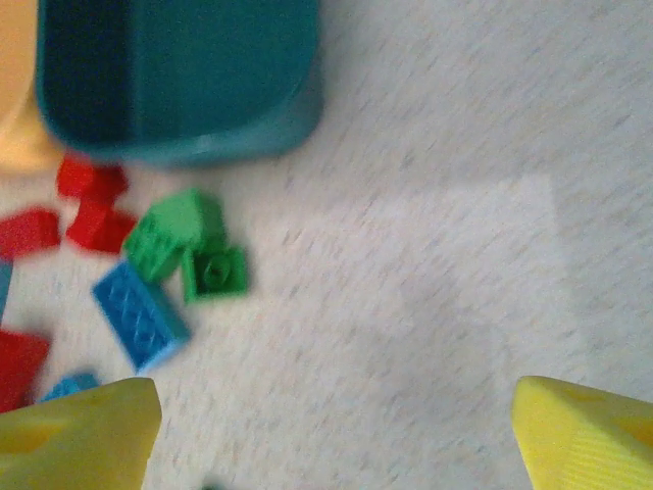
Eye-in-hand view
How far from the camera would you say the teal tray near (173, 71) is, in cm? Approximately 27.9 cm.
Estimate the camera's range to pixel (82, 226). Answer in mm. Approximately 247 mm.
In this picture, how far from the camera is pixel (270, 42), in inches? Maybe 10.4 in.
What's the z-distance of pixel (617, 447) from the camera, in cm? Maybe 6.1 cm.
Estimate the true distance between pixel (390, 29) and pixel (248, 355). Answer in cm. They're about 22.0 cm apart.
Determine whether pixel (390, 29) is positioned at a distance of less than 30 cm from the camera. yes
